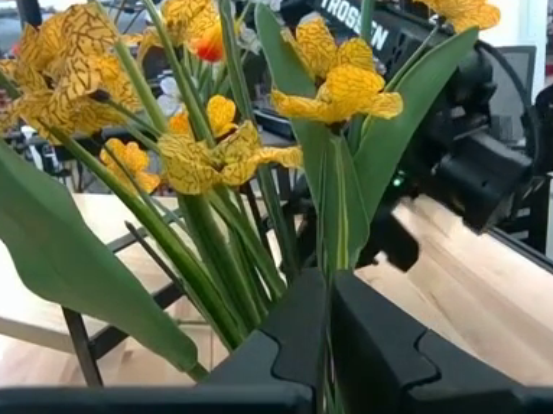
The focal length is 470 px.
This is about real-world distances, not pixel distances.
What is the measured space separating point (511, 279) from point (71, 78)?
494 millimetres

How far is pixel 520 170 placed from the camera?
378 mm

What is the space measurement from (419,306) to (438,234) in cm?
19.2

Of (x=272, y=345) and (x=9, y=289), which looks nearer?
(x=272, y=345)

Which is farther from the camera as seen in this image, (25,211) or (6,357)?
(6,357)

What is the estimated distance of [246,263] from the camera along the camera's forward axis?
127mm

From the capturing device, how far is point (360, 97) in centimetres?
13.4

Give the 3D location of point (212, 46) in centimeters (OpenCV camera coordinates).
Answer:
(-1.8, -4.6, 13.6)

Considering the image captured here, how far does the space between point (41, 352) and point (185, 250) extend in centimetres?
43.0

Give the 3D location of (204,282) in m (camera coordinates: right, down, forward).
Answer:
(-0.020, 0.021, 0.130)

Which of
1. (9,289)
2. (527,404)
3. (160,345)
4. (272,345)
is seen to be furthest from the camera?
(9,289)

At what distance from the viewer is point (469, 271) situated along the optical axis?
1.683 feet

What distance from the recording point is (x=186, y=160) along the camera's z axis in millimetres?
107

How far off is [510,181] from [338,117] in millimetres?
297

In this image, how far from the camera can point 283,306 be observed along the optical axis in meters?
0.08

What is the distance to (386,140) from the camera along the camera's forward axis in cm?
16.7

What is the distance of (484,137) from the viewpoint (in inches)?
15.66

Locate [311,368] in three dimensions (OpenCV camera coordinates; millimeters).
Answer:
(5, 21, 61)

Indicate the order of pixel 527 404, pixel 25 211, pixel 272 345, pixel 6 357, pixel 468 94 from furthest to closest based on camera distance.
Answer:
pixel 6 357, pixel 468 94, pixel 25 211, pixel 272 345, pixel 527 404

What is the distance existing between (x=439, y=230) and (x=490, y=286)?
0.17 metres

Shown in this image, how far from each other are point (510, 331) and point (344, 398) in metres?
0.37

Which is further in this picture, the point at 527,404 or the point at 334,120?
the point at 334,120

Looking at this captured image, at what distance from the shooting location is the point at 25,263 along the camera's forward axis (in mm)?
104
